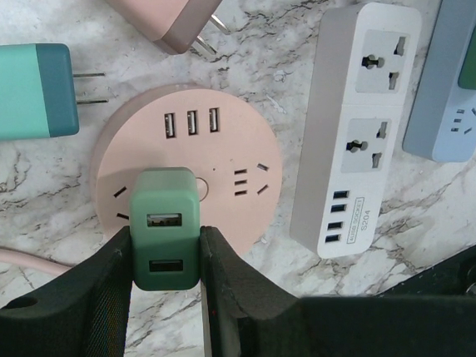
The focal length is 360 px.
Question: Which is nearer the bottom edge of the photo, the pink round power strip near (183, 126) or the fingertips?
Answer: The fingertips.

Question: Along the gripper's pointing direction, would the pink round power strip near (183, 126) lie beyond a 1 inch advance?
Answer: Yes.

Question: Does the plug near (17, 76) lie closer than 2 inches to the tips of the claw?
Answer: No.

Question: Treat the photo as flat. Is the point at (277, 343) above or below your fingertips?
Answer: Below.

